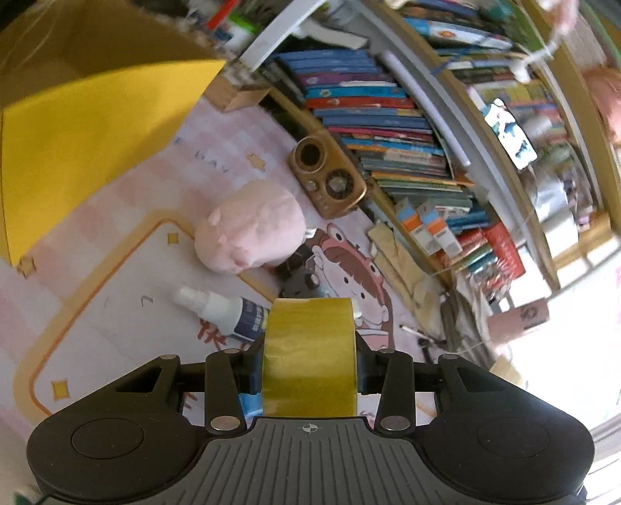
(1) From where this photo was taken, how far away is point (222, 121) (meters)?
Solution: approx. 0.379 m
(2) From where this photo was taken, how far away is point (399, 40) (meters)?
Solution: approx. 0.437 m
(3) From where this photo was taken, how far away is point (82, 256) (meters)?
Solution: approx. 0.158 m
